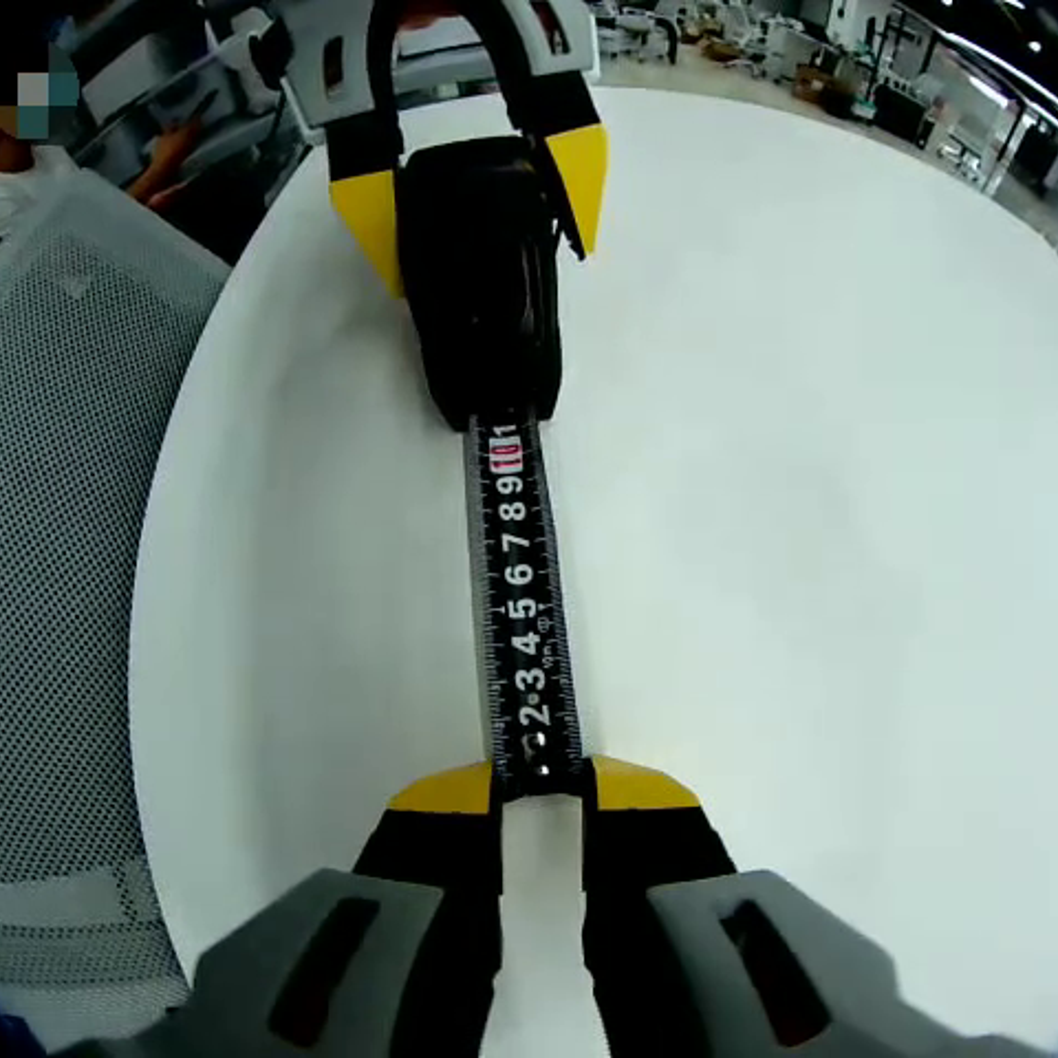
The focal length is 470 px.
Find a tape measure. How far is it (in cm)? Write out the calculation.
Position in the image: (523, 644)
Endpoints: (476, 611), (559, 601)
Size in the image = sqrt((559 - 476)^2 + (611 - 601)^2) = 84 px
Physical size: about 2.4 cm
Distance from the camera = focal length * physical size / size in the image = 470 * 2.4 / 84 = 13.4 cm
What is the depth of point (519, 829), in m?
0.119
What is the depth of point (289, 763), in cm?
12.6
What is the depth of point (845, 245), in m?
0.199
